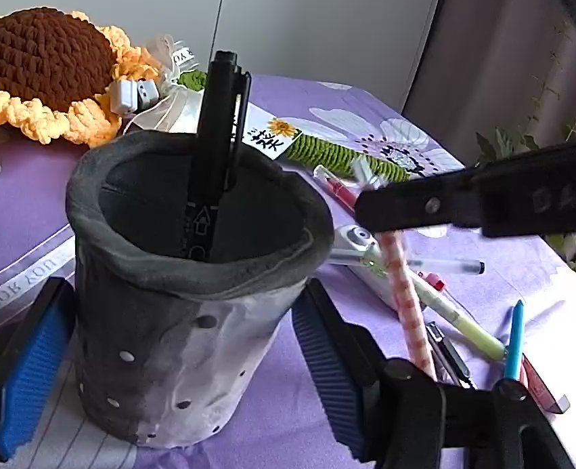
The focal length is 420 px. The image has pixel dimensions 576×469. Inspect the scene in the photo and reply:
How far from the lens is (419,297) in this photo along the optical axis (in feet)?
0.775

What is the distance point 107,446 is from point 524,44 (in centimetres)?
95.2

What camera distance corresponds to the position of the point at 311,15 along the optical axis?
708 millimetres

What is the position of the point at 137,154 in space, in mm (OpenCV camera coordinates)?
(-43, -23, 113)

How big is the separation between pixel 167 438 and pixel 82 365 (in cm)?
4.1

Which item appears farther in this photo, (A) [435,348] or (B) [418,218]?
(A) [435,348]

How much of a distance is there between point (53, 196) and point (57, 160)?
4.2 cm

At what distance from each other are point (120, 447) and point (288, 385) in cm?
7.9

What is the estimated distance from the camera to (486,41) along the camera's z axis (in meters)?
0.798

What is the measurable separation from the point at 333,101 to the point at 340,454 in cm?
43.8

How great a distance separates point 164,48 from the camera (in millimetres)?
316

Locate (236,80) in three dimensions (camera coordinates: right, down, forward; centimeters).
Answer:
(-1.4, -4.4, 11.3)

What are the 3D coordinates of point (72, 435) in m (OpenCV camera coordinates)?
(-0.075, 0.079, 0.128)

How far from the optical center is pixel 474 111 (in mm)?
867

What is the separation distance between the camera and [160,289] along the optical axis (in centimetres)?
8.0

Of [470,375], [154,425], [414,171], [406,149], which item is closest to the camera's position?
[154,425]

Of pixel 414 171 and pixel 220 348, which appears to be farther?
pixel 414 171

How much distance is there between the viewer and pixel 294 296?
102 mm

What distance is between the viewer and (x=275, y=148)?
302 mm

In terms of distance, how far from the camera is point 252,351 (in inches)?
4.31

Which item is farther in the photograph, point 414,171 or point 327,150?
point 414,171

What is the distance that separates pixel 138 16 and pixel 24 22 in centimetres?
37.9

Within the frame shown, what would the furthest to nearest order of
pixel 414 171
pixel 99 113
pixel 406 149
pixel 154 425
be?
pixel 406 149 > pixel 414 171 > pixel 99 113 > pixel 154 425
